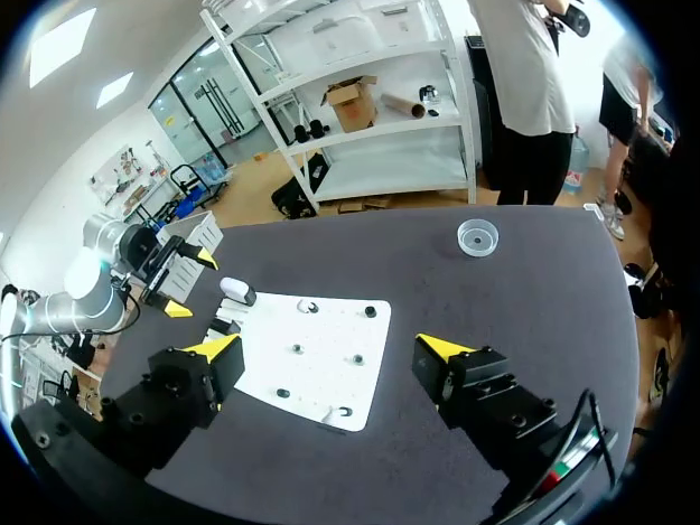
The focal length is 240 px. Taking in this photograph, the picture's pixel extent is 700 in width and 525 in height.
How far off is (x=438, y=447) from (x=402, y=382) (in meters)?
0.086

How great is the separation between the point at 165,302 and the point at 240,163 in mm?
4074

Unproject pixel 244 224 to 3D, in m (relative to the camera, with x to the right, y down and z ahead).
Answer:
(-1.016, -0.368, 2.119)

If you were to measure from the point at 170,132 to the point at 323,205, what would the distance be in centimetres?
383.1

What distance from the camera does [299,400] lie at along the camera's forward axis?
24.0 centimetres

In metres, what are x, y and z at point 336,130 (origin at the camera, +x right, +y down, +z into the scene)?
(-0.073, -0.812, 1.295)

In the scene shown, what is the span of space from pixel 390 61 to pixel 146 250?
1625mm

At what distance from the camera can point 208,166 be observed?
2751mm

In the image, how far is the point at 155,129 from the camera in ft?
8.755

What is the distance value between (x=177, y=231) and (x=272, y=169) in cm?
249.5

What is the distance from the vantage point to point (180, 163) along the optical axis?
3.311m

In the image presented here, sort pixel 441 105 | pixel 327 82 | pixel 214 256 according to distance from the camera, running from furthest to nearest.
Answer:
pixel 327 82
pixel 441 105
pixel 214 256

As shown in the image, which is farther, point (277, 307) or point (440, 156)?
point (440, 156)

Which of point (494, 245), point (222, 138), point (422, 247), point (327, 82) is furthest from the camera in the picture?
point (222, 138)

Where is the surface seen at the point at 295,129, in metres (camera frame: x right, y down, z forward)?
(-0.337, -0.843, 1.299)

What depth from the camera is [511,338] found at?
0.209 meters

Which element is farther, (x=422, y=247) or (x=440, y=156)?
(x=440, y=156)

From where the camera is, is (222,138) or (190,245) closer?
(190,245)

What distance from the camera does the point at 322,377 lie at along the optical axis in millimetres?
252

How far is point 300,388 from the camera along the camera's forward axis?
0.250m

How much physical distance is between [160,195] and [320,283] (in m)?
4.299

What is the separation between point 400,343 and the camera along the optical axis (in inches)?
10.08

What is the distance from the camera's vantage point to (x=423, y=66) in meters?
1.075
